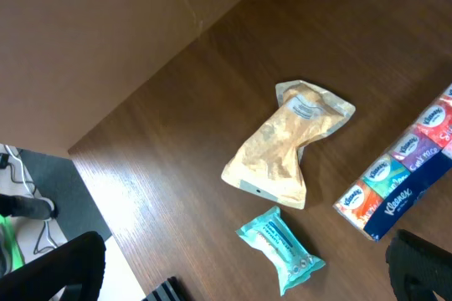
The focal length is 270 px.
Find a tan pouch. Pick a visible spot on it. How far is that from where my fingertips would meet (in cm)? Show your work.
Where the fingertips would meet: at (254, 247), depth ≈ 9.5 cm
Tan pouch: at (262, 170), depth ≈ 44.7 cm
Forward = object depth − fingertip depth = 44.7 − 9.5 = 35.2 cm
Right of the fingertips ≈ 1.0 cm
Down from the fingertips ≈ -0.1 cm
Straight-line distance = √(forward² + right² + down²) = √(35.2² + 1.0² + (-0.1)²) = 35.2 cm
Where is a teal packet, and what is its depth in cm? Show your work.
Pixel: (266, 233)
Edge pixels: (259, 216), (304, 281)
Size in pixels = √((304 − 259)² + (281 − 216)²) = 79 px
Real size ≈ 11.3 cm
Depth = focal length × real size / size in pixels = 270 × 11.3 / 79 = 38.6 cm
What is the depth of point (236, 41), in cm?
54.9
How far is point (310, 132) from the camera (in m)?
0.451
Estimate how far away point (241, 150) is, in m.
0.464
